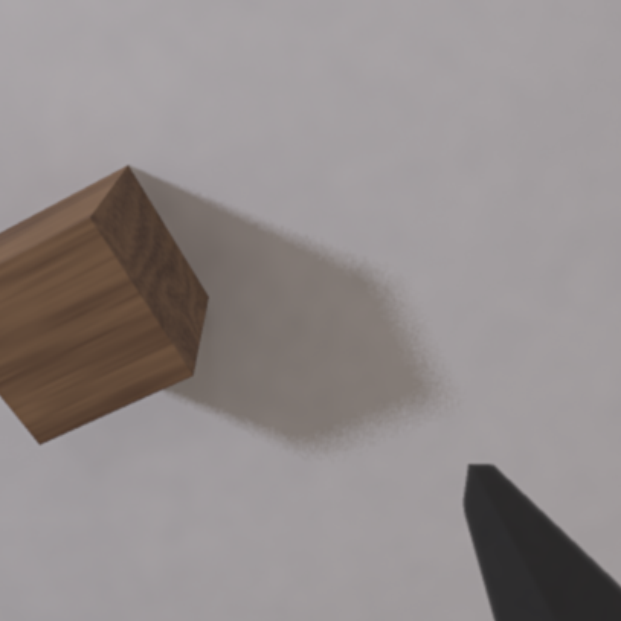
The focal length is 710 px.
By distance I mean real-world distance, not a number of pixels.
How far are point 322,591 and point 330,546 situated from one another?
0.094 ft

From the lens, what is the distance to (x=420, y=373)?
29.3 centimetres

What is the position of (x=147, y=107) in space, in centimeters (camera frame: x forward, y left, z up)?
(24.0, 5.6, 7.0)

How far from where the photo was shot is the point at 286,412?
0.979 feet

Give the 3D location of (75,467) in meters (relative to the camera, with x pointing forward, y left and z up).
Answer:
(0.306, 0.103, -0.069)

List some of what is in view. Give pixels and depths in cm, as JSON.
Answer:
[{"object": "cube", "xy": [78, 308], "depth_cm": 20.8}]

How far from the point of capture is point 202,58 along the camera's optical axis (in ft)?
0.769

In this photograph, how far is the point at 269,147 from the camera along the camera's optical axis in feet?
0.815

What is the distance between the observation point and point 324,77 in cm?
23.9

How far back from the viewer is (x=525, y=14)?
0.766 ft

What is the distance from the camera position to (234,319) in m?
0.278

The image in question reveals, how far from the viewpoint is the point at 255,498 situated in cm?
31.8

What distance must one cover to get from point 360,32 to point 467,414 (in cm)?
16.0
